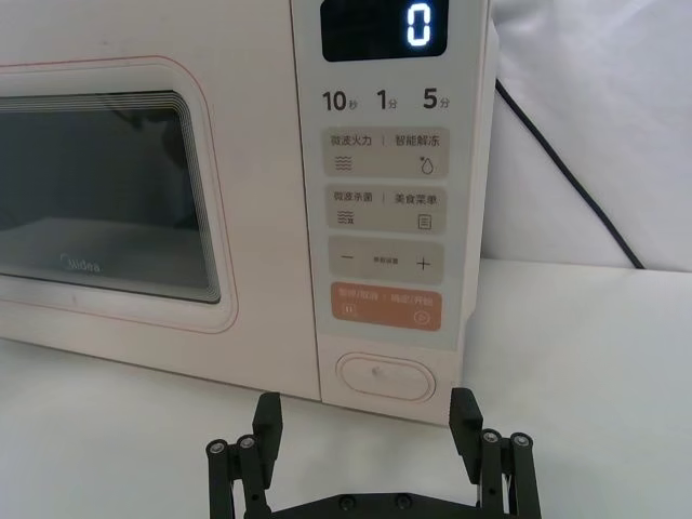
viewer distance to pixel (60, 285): 31.4cm
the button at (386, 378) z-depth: 24.7cm
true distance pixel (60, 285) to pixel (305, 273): 20.6cm
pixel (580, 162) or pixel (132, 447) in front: pixel (132, 447)
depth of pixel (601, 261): 47.7cm
